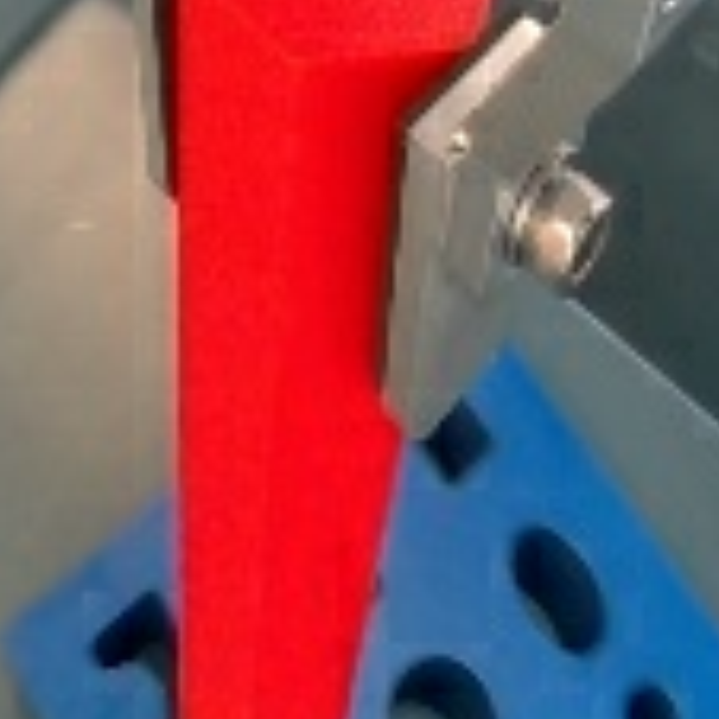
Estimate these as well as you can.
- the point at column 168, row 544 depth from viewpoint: 38.2cm
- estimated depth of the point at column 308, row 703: 20.6cm
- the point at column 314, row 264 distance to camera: 13.0cm
